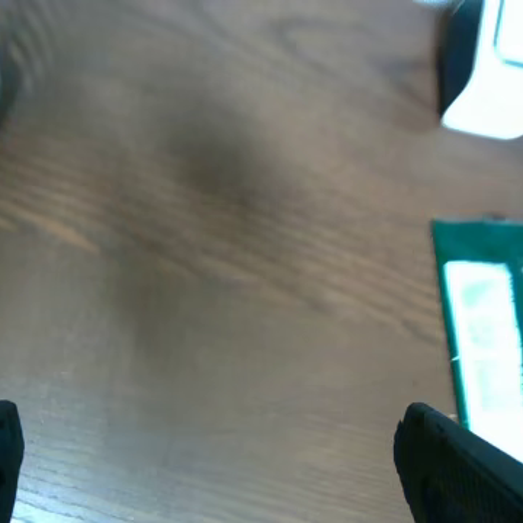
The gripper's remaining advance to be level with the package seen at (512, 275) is 27 cm.
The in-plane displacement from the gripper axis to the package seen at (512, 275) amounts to 25 cm right and 11 cm down.
